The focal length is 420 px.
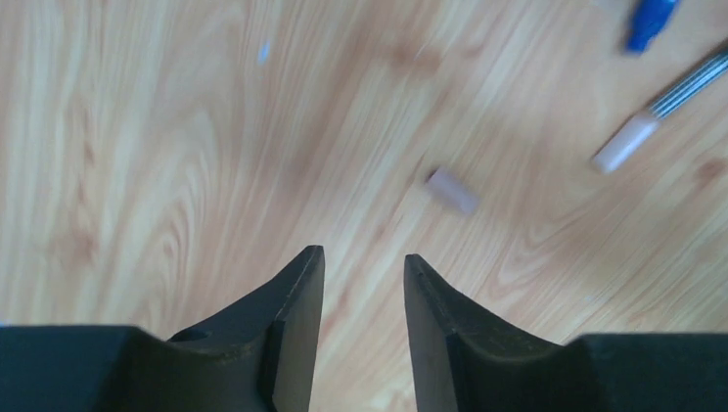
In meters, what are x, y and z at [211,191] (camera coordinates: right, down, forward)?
(-0.096, -0.009, 0.265)

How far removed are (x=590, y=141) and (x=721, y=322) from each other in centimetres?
14.2

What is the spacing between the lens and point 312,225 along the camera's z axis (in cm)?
26.4

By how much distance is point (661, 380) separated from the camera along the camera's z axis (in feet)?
0.105

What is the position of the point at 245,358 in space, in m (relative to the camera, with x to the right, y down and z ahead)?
(-0.015, 0.020, 0.054)

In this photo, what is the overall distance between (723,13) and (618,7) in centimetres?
4.7

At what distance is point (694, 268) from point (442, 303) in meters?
0.227

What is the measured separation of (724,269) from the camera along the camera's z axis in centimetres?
23.8

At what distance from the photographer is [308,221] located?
26.4 cm

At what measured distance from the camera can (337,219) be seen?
26.1 cm

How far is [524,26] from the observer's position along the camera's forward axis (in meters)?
0.209

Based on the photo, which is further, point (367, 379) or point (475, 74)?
point (367, 379)

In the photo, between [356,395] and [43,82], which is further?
[356,395]

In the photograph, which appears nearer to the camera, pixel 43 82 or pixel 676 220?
pixel 676 220

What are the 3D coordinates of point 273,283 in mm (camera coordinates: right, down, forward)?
(-23, 20, 108)

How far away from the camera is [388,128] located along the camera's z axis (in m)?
0.236

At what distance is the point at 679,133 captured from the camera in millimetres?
217

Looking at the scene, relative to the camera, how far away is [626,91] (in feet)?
0.699

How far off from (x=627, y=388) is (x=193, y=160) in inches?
10.38

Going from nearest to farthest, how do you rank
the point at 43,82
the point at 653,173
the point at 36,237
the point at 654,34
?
the point at 654,34 → the point at 653,173 → the point at 43,82 → the point at 36,237

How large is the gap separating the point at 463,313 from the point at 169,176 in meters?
0.232

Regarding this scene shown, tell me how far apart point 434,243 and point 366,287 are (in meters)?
0.054

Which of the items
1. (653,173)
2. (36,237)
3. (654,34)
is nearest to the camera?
(654,34)
